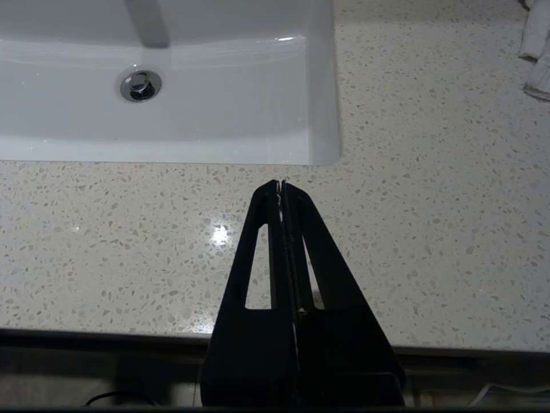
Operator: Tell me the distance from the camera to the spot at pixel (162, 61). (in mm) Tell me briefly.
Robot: 498 millimeters, roughly.
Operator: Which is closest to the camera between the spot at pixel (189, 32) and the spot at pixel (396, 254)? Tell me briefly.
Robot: The spot at pixel (396, 254).
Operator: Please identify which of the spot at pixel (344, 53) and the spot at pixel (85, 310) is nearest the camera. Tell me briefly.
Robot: Looks like the spot at pixel (85, 310).
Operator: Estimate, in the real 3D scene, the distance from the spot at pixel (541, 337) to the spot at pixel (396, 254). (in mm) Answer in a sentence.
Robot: My estimate is 84 millimeters.
